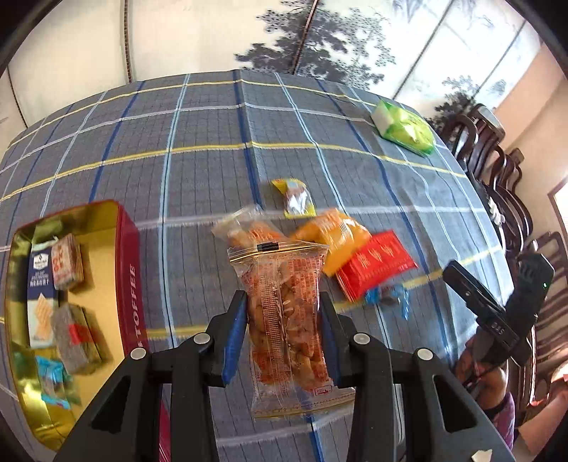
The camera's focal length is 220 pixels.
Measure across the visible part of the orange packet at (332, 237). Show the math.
True span ≈ 5.5 cm
Edge pixels: (313, 217), (351, 257)
Span in the image = √((351 - 313)² + (257 - 217)²) = 55 px
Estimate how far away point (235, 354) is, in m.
0.08
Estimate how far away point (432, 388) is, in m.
0.04
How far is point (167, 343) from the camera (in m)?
0.16
